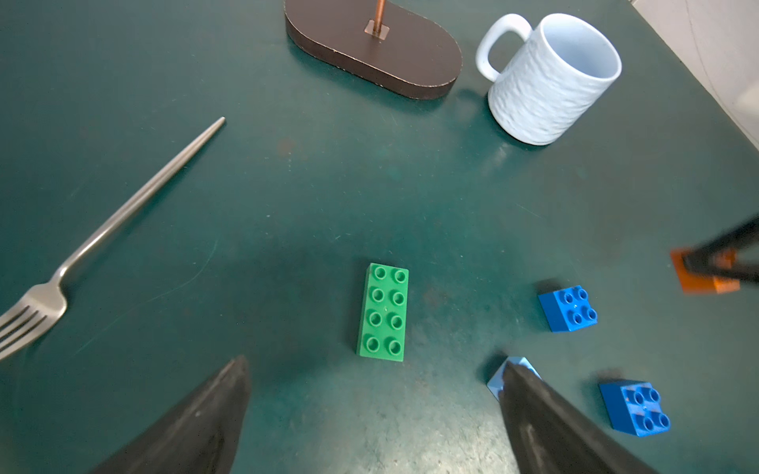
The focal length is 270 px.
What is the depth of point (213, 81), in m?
0.264
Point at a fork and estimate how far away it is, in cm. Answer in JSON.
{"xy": [103, 234], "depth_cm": 19.2}
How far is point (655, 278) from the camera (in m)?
0.279
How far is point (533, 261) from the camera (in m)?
0.257
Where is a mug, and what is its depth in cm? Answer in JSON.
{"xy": [550, 82], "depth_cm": 26.0}
